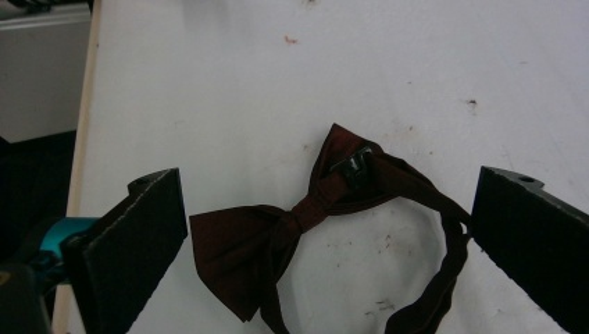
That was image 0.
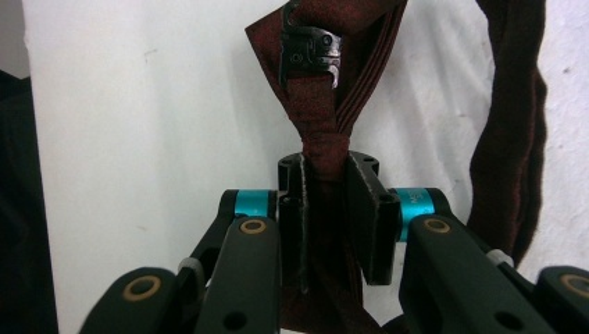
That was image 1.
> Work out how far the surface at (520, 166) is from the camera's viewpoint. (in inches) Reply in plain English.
It's about 3.5 inches away.
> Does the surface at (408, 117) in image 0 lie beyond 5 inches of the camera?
yep
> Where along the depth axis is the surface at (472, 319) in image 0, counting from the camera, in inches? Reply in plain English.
About 6.1 inches from the camera.
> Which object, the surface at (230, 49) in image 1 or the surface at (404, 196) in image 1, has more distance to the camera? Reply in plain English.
The surface at (230, 49) in image 1, it's more distant.
